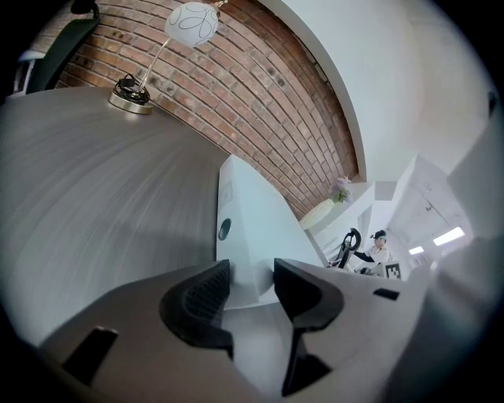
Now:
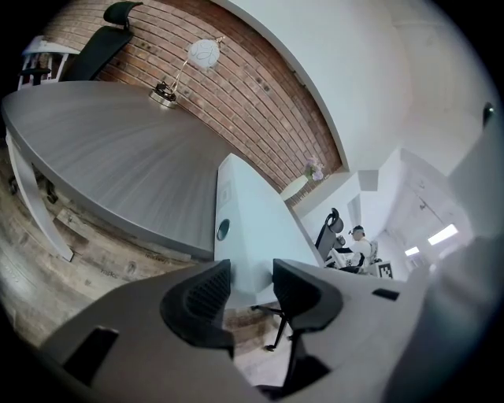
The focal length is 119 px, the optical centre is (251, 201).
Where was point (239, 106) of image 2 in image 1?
[244, 106]
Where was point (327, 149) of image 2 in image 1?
[346, 158]
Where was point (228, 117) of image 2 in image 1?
[230, 122]
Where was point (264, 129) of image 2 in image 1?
[278, 137]
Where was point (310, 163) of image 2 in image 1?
[340, 185]
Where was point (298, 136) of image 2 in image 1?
[316, 145]
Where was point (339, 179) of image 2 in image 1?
[356, 192]
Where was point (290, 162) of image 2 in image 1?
[305, 175]
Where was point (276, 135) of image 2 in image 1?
[291, 144]
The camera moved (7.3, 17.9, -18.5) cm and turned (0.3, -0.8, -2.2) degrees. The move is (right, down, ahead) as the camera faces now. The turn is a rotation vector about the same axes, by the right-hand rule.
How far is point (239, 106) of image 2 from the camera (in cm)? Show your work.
In image 1: (244, 106)
Lens distortion: too large to triangulate
Estimated depth ~ 66.6 cm
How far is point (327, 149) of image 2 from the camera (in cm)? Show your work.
In image 1: (346, 158)
Lens distortion: too large to triangulate
Estimated depth ~ 98.2 cm
